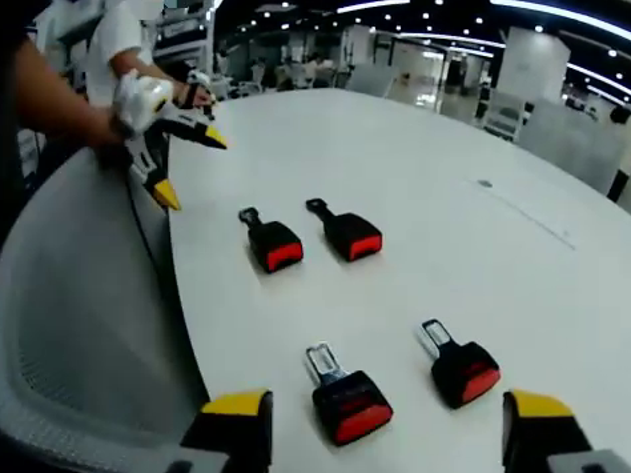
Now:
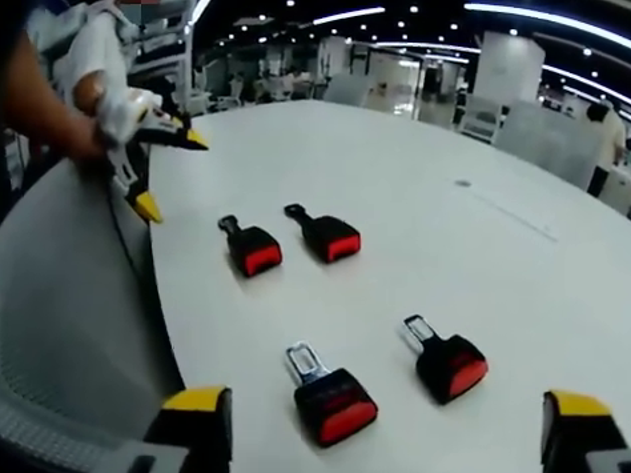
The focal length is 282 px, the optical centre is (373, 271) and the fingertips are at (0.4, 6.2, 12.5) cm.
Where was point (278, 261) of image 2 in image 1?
[299, 258]
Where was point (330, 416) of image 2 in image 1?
[347, 417]
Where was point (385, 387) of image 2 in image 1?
[400, 389]
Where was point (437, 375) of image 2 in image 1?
[451, 380]
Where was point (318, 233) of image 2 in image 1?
[340, 231]
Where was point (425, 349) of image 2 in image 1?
[441, 354]
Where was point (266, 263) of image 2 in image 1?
[287, 259]
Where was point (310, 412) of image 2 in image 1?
[327, 412]
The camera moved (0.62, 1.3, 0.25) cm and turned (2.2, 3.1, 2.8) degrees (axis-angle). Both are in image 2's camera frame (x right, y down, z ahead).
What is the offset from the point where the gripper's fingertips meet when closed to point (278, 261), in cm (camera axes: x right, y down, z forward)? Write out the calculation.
In image 1: (299, 258)
Lens distortion: small
Corrected for the turn = (299, 258) rotated by (-2.2, -3.1, -2.8) degrees = (282, 273)
Parallax in y = 273 − 261 = 12 px
Pixels from centre = 273 − 271 = 2 px
Depth = (focal length × move down − pixels from centre × move ahead) ÷ parallax = (282 × 1.3 − 2 × 0.25) ÷ 12 = (366.6 − 0.5) ÷ 12 = 366.1 ÷ 12 = 30.5 cm
Right of the camera ≈ -10.6 cm
Down from the camera ≈ -1.0 cm
From the fingertips = (right, down, depth) − fingertips = (-10.6, -1.0, 30.5) − (0.4, 6.2, 12.5) = (-11.0, -7.2, 18.0) cm
Between the fingers? no
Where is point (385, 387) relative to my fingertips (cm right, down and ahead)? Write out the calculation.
In image 1: (400, 389)
Lens distortion: too large to triangulate
Depth ≈ 21.9 cm
Right of the camera ≈ 1.0 cm
Down from the camera ≈ 9.6 cm
From the fingertips = (right, down, depth) − fingertips = (1.0, 9.6, 21.9) − (0.4, 6.2, 12.5) = (0.6, 3.4, 9.4) cm
Between the fingers? no
